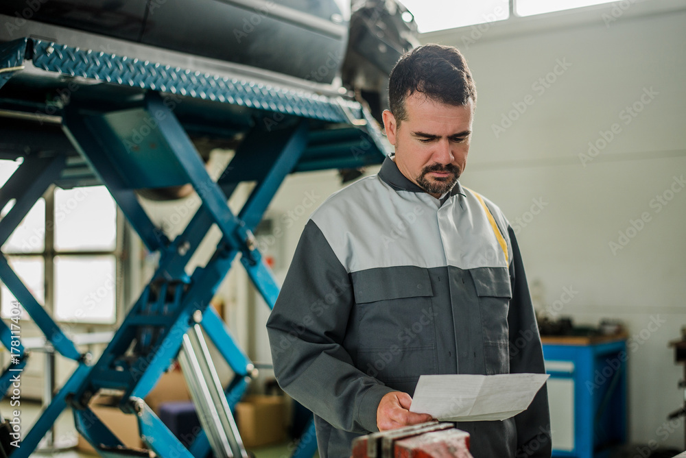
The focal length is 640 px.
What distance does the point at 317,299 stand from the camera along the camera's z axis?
5.19ft

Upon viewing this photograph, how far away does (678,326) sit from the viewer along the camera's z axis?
17.5ft

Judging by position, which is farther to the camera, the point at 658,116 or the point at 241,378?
the point at 658,116

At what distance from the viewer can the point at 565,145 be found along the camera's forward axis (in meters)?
5.83

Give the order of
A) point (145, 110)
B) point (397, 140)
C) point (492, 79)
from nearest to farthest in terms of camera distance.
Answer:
point (397, 140)
point (145, 110)
point (492, 79)

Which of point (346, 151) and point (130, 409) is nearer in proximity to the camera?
point (130, 409)

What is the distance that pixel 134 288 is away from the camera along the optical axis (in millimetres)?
8664

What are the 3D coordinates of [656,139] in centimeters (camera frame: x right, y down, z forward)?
(266, -76, 546)

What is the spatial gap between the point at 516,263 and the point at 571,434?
3.47 metres

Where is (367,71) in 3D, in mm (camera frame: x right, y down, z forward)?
(134, -869, 3553)

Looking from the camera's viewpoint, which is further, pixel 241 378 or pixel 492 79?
pixel 492 79

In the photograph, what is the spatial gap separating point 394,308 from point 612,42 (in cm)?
492

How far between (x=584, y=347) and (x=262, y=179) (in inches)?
123

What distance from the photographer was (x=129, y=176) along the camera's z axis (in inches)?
119

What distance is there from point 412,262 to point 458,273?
13 cm

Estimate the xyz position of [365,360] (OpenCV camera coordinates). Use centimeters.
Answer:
(6, 33, 162)

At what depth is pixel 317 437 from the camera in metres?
1.70

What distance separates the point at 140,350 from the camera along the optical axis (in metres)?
2.67

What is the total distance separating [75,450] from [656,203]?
19.2ft

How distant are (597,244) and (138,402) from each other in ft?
14.8

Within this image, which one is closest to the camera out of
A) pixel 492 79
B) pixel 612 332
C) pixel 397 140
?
pixel 397 140

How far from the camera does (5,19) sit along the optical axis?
2.04 meters

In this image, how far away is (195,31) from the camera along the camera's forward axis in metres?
2.52
